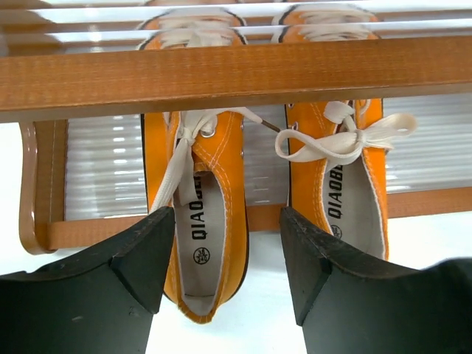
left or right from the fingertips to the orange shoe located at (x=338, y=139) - Right
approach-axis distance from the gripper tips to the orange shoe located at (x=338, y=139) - 0.04 meters
